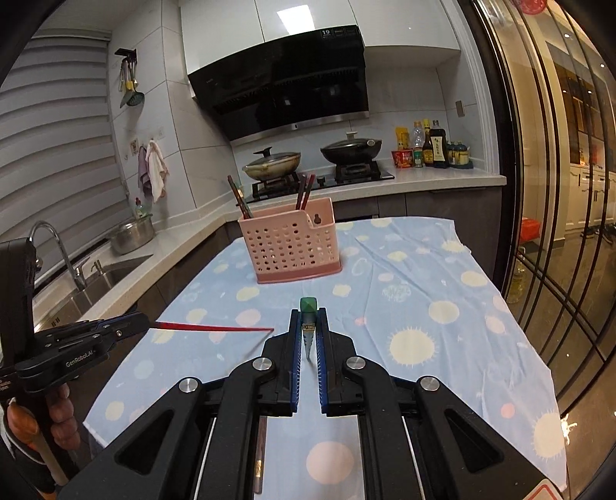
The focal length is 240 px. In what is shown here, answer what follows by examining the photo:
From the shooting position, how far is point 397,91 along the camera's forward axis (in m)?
1.147

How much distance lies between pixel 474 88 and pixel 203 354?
1.419 metres

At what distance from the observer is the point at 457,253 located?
45.0cm

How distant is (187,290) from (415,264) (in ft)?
1.760

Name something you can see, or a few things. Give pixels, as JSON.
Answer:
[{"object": "red chopstick", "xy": [215, 328]}]

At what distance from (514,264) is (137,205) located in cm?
200.3

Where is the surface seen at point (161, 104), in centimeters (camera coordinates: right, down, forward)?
(-71.7, -74.4, 80.6)

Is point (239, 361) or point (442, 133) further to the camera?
point (442, 133)

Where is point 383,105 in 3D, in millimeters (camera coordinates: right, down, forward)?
(455, -947, 1206)

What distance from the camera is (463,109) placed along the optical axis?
3.016 feet

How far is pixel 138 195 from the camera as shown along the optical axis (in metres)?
1.035

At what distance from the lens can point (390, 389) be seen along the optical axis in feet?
0.207

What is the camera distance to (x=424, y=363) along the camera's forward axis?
0.251 meters

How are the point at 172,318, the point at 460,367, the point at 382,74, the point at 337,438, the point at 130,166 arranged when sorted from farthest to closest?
the point at 382,74
the point at 130,166
the point at 172,318
the point at 460,367
the point at 337,438

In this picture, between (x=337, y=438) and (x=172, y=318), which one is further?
(x=172, y=318)

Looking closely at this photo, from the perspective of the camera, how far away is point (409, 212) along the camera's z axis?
93.5cm

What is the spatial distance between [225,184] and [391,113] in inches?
44.16

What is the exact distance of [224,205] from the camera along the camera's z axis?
4.063ft
